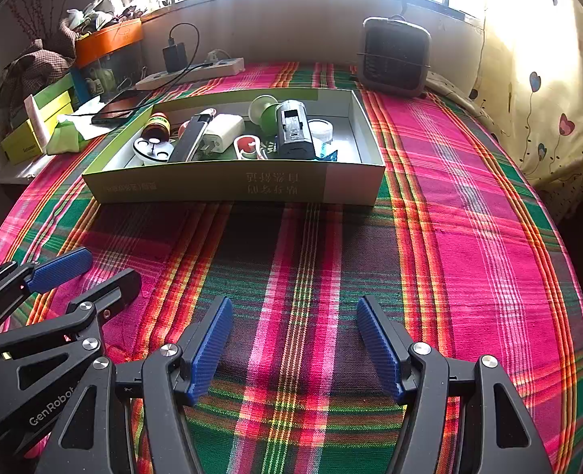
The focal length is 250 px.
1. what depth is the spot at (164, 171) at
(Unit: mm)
150 millimeters
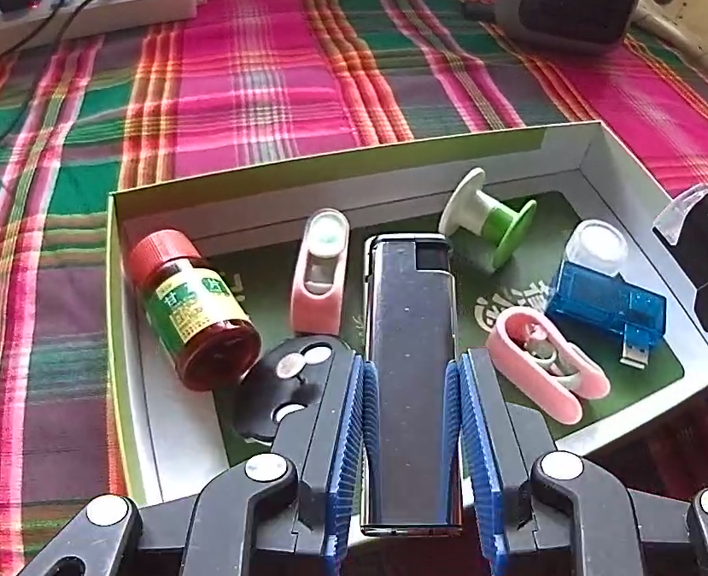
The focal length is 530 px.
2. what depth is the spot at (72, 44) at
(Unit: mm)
330 millimeters
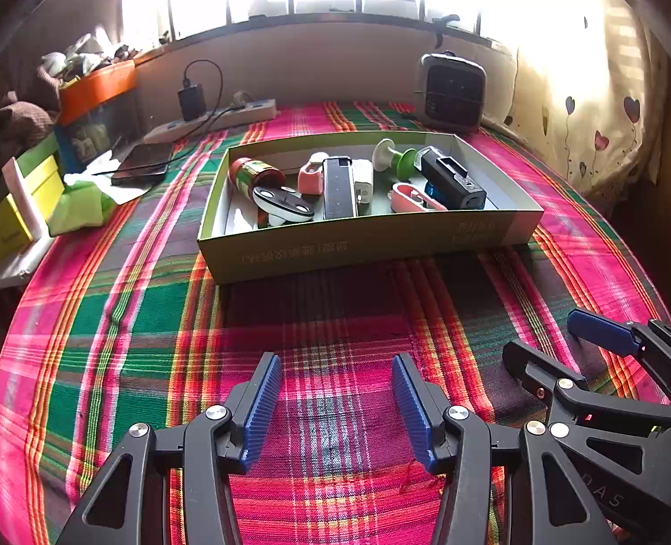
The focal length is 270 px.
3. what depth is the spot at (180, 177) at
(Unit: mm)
269 millimeters
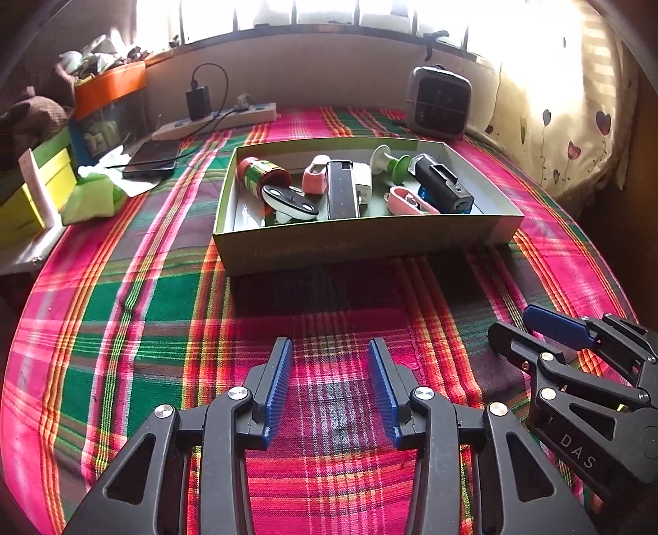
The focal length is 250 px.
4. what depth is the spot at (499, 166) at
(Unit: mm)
332 millimeters
